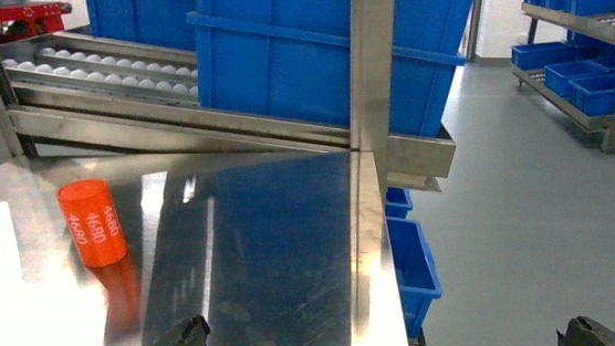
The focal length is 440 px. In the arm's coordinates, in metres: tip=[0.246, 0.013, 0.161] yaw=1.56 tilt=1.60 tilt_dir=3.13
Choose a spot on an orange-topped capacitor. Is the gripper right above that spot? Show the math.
Orange-topped capacitor: at (86, 203)
Going straight down, the gripper lands: below the picture
Error right in the picture ≈ -0.262 m
Error up in the picture ≈ 0.309 m
Picture right, in the arm's axes = (cos(yaw), sin(yaw)) = (cos(1.56), sin(1.56)) = (0.011, 1.000)
Picture up, in the arm's axes = (-sin(yaw), cos(yaw)) = (-1.000, 0.011)
Move = error right × picture right + error up × picture up = -0.262 × (0.011, 1.000) + 0.309 × (-1.000, 0.011) = (-0.312, -0.259) m
Target = tip + move = (0.246, 0.013) + (-0.312, -0.259) = (-0.066, -0.246) m
Distance to move = √((-0.312)² + (-0.259)²) = 0.405 m
Lined up (within 0.02 m)? 0.405 ≥ 0.02, so no
